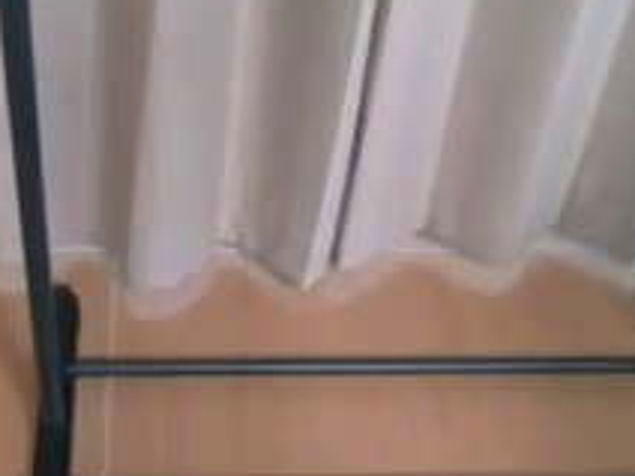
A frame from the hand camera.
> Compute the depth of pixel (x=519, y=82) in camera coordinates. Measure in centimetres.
108.5 cm
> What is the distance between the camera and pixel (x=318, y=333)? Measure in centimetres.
119.1 cm
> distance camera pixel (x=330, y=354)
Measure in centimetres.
116.7 cm
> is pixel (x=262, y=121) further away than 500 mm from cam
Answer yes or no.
yes
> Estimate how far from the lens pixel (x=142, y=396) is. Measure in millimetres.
1084 mm
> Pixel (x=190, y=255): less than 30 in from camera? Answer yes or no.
no
